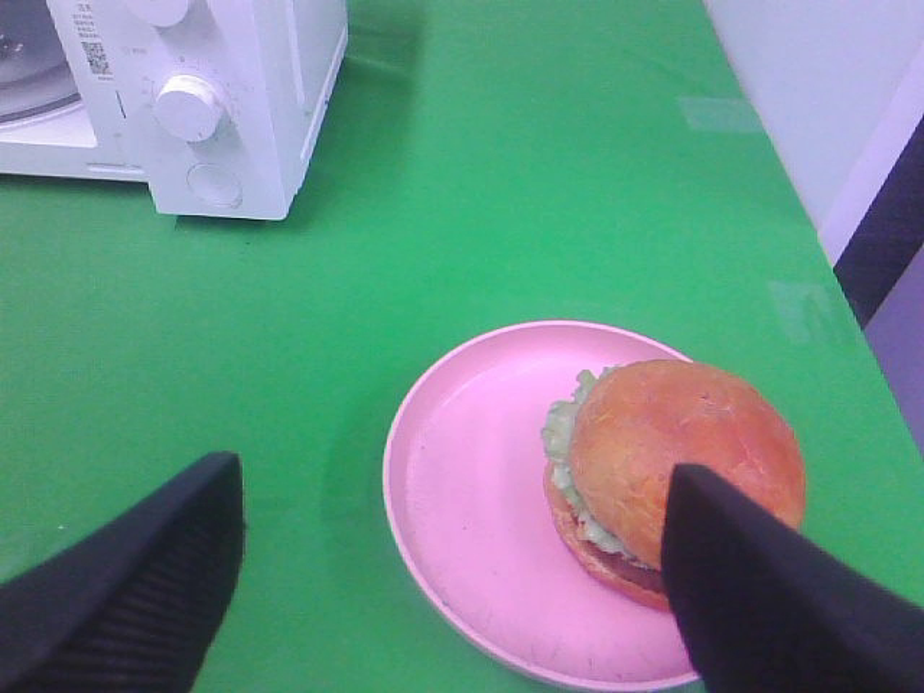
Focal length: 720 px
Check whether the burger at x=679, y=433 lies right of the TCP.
yes
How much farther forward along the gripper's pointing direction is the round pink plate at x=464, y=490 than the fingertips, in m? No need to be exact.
0.23 meters
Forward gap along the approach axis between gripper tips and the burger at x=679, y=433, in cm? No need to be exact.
15 centimeters
